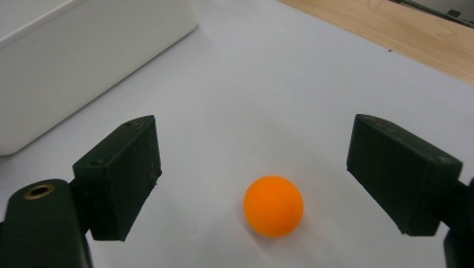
Grasp planning: width of the small orange plastic ball?
[A] 3.9 centimeters
[B] 8.2 centimeters
Answer: A
